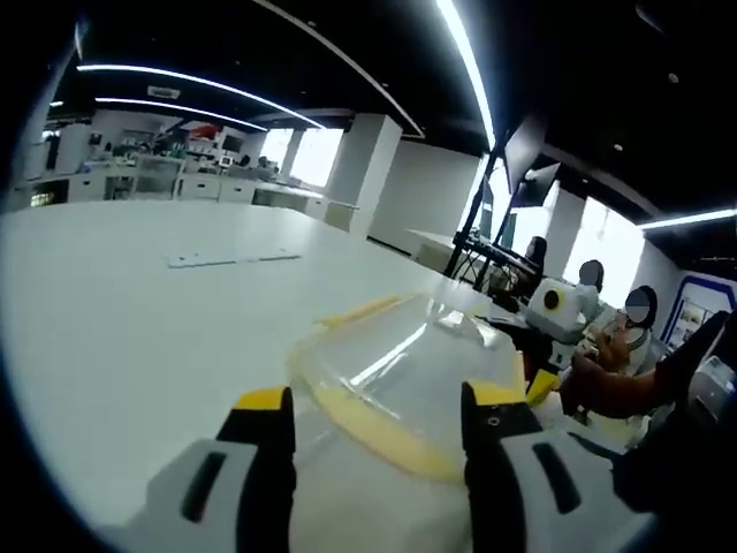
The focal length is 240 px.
Camera distance of the dark stand at [462, 241]?
A) 1.0 m
B) 5.7 m
C) 3.2 m
D) 1.7 m
A)
Identify whichever of the spot at [223, 265] and the spot at [354, 210] lies farther from the camera.
A) the spot at [354, 210]
B) the spot at [223, 265]
A)
So how far away from us is the spot at [430, 293] in this picture?
A) 0.6 m
B) 0.2 m
C) 0.4 m
D) 0.8 m
A)
